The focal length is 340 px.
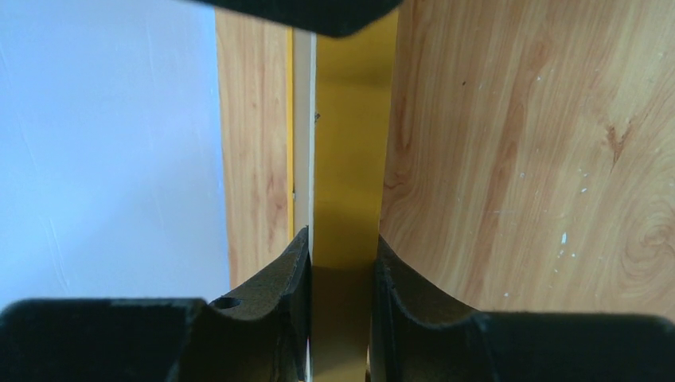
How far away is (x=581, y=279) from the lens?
0.808 feet

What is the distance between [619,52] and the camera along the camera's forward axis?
20.4cm

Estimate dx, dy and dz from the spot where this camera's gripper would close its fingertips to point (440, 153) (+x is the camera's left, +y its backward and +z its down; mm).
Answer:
(-86, -150, -53)

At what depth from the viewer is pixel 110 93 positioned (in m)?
0.444

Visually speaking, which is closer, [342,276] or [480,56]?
[342,276]

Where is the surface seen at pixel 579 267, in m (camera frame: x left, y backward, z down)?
(-0.170, -0.245, 0.052)

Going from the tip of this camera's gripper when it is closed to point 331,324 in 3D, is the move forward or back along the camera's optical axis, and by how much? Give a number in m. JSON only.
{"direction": "back", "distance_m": 0.040}

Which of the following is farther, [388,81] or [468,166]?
[468,166]

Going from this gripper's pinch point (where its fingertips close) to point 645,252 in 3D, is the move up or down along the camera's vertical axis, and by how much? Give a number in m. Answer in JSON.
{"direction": "down", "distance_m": 0.020}

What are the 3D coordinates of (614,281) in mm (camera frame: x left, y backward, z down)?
(-185, -232, 60)

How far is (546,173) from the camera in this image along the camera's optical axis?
0.807 feet

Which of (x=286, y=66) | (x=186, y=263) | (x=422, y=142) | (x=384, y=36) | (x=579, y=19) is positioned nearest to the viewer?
(x=384, y=36)

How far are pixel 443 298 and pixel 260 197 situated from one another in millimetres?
465

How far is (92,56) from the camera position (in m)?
0.421

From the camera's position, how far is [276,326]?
0.055m

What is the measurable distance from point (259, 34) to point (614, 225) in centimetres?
41.7

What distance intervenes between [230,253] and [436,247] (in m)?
0.435

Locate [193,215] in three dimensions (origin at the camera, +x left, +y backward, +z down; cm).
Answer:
(25.5, -57.9, 3.5)

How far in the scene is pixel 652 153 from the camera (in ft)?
0.670

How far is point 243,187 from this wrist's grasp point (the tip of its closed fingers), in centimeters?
42.8

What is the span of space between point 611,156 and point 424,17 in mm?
173

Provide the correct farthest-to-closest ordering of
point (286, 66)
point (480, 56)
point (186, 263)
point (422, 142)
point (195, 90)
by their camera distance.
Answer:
point (186, 263) > point (195, 90) > point (286, 66) > point (422, 142) > point (480, 56)

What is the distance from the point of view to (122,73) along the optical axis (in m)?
0.448

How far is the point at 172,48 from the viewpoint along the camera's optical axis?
48.0 cm

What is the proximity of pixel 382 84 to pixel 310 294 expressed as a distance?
0.065m

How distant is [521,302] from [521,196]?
91 mm

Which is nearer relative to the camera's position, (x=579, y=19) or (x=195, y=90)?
(x=579, y=19)
